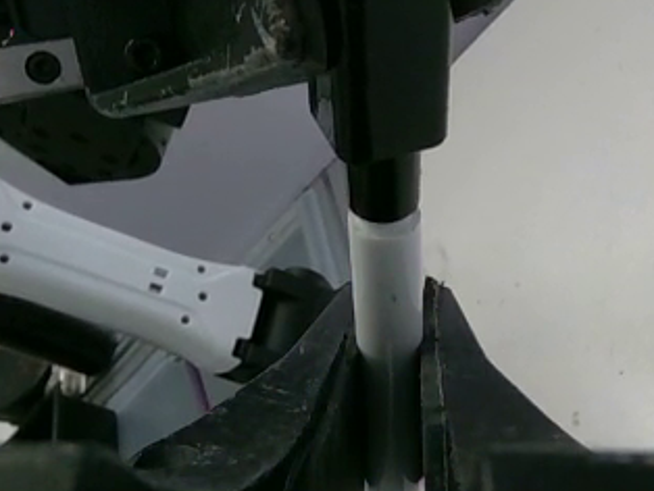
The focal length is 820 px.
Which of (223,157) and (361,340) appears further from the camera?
(223,157)

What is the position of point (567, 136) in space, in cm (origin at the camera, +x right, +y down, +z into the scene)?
(18.5, -8.4, 61.1)

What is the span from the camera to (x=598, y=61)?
617mm

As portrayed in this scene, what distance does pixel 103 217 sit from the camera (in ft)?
2.839

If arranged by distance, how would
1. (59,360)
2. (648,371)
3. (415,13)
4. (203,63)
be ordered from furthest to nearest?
1. (59,360)
2. (648,371)
3. (203,63)
4. (415,13)

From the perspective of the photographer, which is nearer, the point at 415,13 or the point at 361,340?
the point at 415,13

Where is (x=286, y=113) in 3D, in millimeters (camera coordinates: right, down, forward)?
(-39, -132, 820)

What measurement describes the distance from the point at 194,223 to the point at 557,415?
48.7cm

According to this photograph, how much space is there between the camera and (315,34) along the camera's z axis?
0.079 m

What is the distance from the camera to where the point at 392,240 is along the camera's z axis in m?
0.101

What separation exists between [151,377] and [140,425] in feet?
0.191

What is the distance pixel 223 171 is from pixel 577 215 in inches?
15.86

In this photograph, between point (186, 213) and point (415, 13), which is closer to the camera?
point (415, 13)

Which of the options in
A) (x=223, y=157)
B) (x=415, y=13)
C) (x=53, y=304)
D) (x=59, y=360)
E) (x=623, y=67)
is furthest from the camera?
(x=59, y=360)

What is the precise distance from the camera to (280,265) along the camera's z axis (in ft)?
2.818

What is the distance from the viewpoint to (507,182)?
0.643 m

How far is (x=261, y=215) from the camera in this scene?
896mm

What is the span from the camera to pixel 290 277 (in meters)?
0.562

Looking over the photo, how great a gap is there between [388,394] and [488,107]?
62.4cm

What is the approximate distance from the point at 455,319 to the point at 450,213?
0.571 meters

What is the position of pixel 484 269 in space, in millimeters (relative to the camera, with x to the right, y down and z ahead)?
(121, 18, 623)

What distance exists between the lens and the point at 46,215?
50.9 cm

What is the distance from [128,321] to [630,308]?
31.2cm
